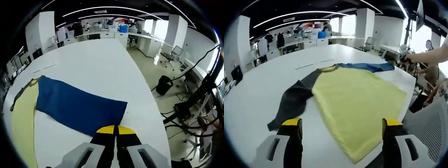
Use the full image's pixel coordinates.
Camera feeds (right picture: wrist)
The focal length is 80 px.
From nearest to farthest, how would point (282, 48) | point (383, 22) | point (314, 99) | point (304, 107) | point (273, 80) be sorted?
point (304, 107) < point (314, 99) < point (273, 80) < point (282, 48) < point (383, 22)

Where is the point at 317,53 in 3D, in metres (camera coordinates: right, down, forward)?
(-0.181, -0.295, 0.728)

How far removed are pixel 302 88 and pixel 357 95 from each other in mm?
209

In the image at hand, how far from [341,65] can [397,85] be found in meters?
0.347

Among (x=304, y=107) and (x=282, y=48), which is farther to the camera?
(x=282, y=48)

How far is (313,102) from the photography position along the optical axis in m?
0.264

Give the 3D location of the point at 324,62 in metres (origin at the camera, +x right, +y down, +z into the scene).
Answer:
(-0.081, -0.148, 0.538)

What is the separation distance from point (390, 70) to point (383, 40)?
251.7cm

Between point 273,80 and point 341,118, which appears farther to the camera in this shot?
point 273,80

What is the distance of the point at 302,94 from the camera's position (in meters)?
0.281

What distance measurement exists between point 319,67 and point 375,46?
3.259 m

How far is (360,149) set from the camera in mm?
135

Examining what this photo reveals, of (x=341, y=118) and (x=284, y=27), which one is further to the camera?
(x=284, y=27)

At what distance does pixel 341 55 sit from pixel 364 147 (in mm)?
679

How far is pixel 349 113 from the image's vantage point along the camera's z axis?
0.739 ft

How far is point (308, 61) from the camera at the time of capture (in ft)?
1.860

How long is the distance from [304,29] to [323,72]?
20.335ft

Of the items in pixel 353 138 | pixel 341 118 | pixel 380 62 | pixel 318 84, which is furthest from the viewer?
pixel 380 62

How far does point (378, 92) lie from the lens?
0.297 metres

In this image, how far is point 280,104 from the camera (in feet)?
0.798

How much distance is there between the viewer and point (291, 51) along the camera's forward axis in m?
2.777

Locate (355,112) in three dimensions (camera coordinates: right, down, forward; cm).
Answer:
(5.9, 8.7, 22.7)

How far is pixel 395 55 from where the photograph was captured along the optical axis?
1.997 metres
